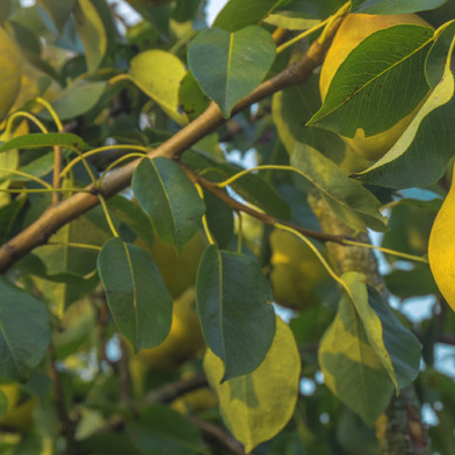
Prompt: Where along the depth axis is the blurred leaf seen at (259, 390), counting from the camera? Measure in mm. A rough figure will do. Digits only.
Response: 818

